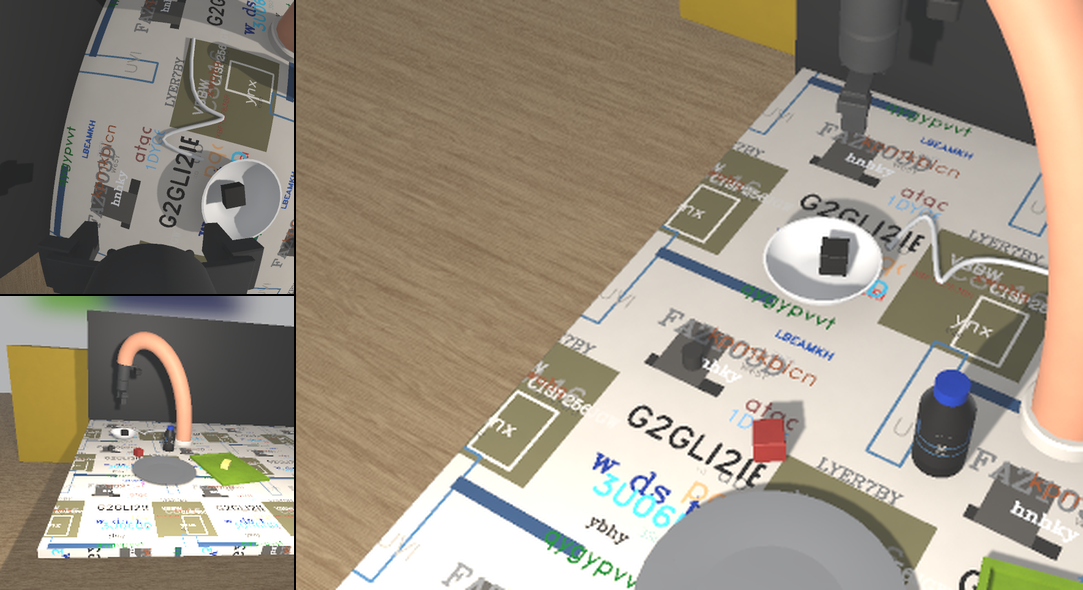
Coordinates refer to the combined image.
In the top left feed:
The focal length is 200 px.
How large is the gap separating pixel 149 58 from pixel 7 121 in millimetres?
226

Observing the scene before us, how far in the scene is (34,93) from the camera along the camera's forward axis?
229 mm

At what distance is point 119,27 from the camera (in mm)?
303

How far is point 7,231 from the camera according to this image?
21.7 cm

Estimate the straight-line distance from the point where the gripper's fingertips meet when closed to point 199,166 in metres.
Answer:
0.169

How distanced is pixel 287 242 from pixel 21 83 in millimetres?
472

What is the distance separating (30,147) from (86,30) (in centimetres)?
21.4

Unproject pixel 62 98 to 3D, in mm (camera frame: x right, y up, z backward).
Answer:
(-137, 79, -295)

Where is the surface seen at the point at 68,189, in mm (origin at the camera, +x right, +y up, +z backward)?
(-138, -76, -324)

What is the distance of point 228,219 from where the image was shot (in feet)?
0.888

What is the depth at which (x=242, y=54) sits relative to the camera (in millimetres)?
268

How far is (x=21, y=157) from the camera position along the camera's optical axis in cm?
23.3

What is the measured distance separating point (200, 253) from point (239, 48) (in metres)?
0.340

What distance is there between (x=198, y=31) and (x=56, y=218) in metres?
0.416

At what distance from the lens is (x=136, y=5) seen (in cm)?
29.7

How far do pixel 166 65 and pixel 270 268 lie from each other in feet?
1.307

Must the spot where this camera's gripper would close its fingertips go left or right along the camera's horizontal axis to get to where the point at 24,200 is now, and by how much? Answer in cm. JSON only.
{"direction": "left", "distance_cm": 18.8}

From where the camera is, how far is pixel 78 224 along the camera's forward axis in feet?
1.056

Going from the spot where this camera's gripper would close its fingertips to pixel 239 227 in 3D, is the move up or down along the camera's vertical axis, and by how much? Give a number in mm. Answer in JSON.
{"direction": "down", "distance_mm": 54}

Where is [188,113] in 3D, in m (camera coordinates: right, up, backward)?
(0.061, 0.050, -0.286)

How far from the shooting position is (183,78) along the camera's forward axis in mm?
286
